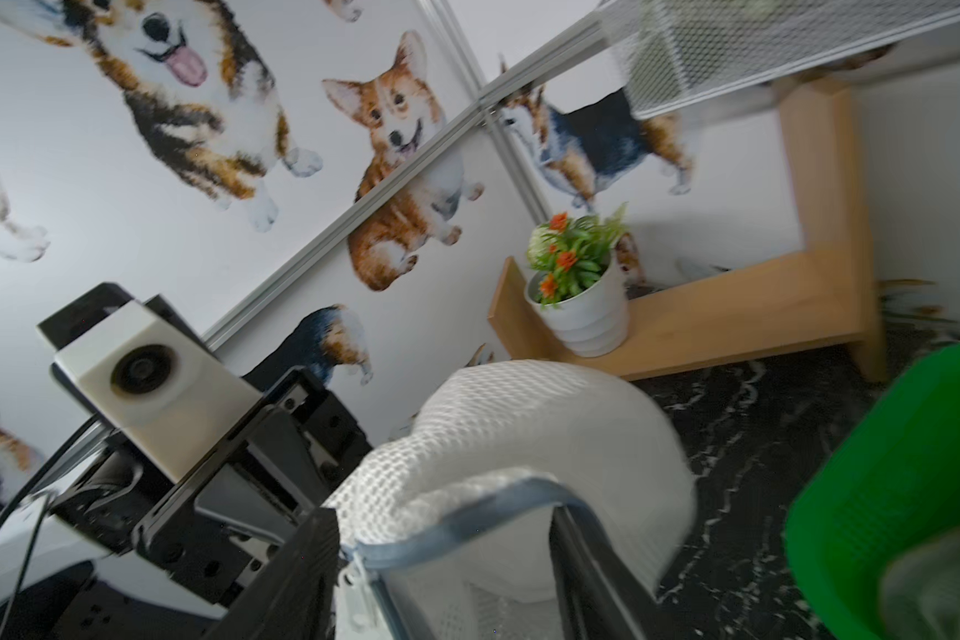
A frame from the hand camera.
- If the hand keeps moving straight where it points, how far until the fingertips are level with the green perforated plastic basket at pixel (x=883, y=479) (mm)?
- 142 mm or so.
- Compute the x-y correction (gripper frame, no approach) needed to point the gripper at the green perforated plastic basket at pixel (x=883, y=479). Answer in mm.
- It's 335 mm to the right and 146 mm down in the gripper's frame.
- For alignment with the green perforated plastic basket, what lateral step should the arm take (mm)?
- 335 mm to the right, more or less.
